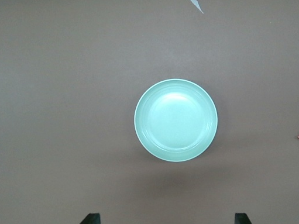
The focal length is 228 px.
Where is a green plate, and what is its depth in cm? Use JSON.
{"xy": [175, 120], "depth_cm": 56.0}
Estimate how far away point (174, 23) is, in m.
0.529
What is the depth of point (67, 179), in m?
0.585
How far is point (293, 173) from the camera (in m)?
0.589
